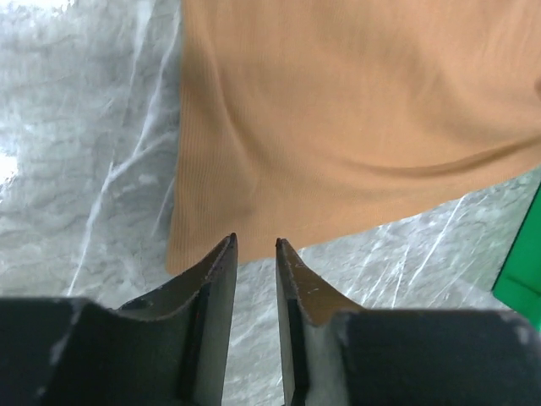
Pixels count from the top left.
In the picture, is the tan cloth seen at x=339, y=117 further left or further right than the green tray seen at x=517, y=287?
Left.
In this photo, which way must the green tray seen at x=517, y=287 travel vertically to reach the tan cloth seen at x=339, y=117: up or down?
Up.
does moving the green tray seen at x=517, y=287 to the tan cloth seen at x=339, y=117 mean bringing it closer to the camera or farther from the camera?
Closer.
